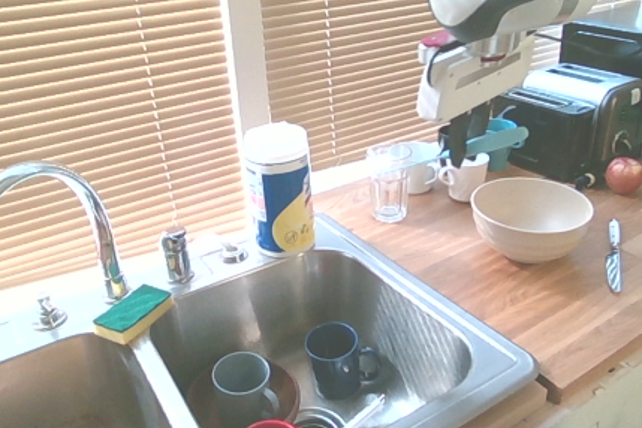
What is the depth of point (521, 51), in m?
0.782
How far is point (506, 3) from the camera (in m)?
0.527
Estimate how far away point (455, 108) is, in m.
0.732
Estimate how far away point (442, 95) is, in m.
0.702
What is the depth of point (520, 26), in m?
0.587
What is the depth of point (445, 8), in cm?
57.9
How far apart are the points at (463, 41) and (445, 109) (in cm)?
13.5
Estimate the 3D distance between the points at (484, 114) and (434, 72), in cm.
13.9
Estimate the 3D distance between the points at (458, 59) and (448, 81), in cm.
3.0
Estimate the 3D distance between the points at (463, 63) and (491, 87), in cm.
8.4
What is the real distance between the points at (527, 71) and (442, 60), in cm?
17.8
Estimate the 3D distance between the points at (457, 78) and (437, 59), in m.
0.040
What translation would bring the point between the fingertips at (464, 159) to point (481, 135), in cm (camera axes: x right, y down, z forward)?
1.7, -3.3, -2.1
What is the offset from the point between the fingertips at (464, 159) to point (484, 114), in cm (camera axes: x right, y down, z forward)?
1.6, -6.0, -3.8
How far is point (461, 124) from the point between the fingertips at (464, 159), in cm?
7.4
